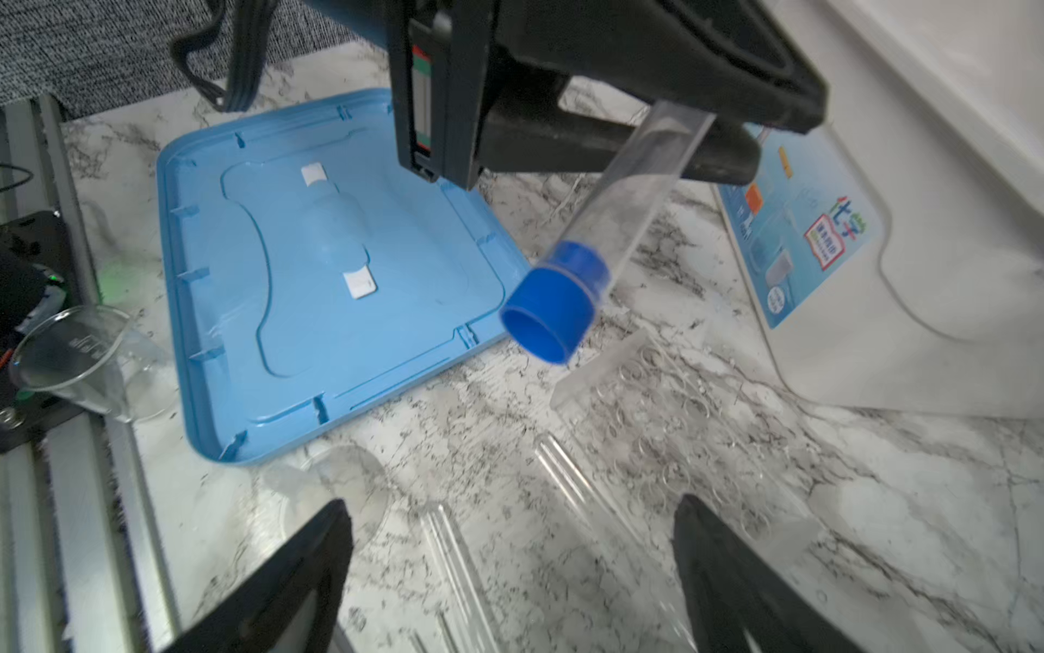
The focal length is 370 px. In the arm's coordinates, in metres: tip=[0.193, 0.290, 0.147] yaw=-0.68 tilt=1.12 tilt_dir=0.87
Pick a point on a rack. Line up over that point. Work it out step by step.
Rack: at (667, 417)
Going straight down, the gripper lands at: (491, 569)
Error right in the image ≈ 0.118 m
Error up in the image ≈ 0.080 m
Image right, in the arm's axes = (cos(yaw), sin(yaw)) = (cos(-0.68), sin(-0.68)) = (0.778, -0.629)
Image up, in the arm's axes = (-sin(yaw), cos(yaw)) = (0.629, 0.778)
Move = error right * image right + error up * image up = 0.118 * (0.778, -0.629) + 0.080 * (0.629, 0.778) = (0.142, -0.012) m
New position = tip + move = (0.193, 0.290) + (0.142, -0.012) = (0.335, 0.278) m
Distance to move = sqrt(0.142^2 + (-0.012)^2) = 0.143 m
Already lined up (within 0.02 m)? 0.143 >= 0.02, so no
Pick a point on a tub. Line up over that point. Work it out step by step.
Tub: at (931, 284)
Going straight down, the gripper lands at: (491, 569)
Error right in the image ≈ 0.192 m
Error up in the image ≈ 0.091 m
Image right, in the arm's axes = (cos(yaw), sin(yaw)) = (cos(-0.68), sin(-0.68)) = (0.778, -0.629)
Image up, in the arm's axes = (-sin(yaw), cos(yaw)) = (0.629, 0.778)
Move = error right * image right + error up * image up = 0.192 * (0.778, -0.629) + 0.091 * (0.629, 0.778) = (0.207, -0.050) m
New position = tip + move = (0.193, 0.290) + (0.207, -0.050) = (0.400, 0.240) m
Distance to move = sqrt(0.207^2 + (-0.050)^2) = 0.213 m
Already lined up (within 0.02 m)? 0.213 >= 0.02, so no
